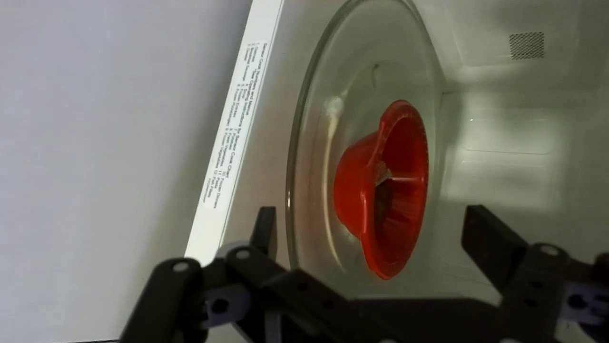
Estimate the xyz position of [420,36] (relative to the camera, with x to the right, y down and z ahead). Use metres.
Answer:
(0.139, -0.167, 0.424)

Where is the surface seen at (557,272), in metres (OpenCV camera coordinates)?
(0.073, 0.029, 0.101)

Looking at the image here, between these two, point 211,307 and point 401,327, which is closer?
point 401,327

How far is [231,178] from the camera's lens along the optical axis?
231 millimetres

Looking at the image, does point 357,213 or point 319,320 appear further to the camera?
point 357,213

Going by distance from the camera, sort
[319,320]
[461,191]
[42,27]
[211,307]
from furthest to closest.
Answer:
[461,191] → [42,27] → [211,307] → [319,320]

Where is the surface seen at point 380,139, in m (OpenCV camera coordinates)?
(0.052, -0.024, 0.248)

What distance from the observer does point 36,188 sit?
191 mm

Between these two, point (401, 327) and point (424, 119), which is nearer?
point (401, 327)

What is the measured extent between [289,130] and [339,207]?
3.02 inches

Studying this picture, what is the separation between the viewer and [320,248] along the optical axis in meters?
0.293

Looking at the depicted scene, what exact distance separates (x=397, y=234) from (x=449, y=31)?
28.5 cm

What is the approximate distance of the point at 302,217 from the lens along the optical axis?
10.43 inches

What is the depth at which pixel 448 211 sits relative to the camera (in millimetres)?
585

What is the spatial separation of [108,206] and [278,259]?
118mm

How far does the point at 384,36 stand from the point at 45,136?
0.290 m

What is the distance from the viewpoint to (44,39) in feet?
0.613

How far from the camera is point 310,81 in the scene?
249 millimetres

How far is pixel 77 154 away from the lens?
206mm

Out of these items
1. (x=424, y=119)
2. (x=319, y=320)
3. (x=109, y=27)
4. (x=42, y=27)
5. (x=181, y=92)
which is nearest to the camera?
(x=319, y=320)

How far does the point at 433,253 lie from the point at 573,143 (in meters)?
0.259

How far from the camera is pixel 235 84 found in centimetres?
25.0

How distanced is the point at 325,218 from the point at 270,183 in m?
0.069
